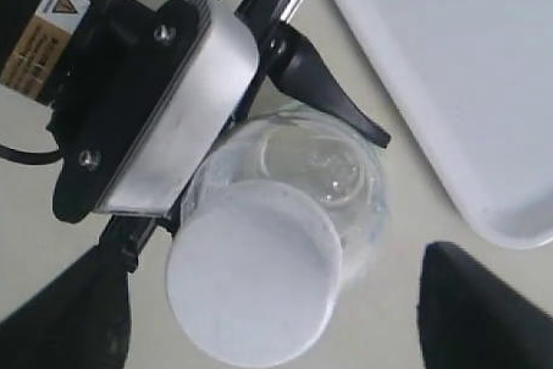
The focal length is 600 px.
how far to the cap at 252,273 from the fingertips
Roughly 1.5 cm

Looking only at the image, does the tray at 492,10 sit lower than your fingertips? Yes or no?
No

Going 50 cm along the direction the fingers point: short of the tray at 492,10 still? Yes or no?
No

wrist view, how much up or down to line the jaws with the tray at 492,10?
Up by 1.3 cm

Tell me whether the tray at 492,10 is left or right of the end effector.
Right

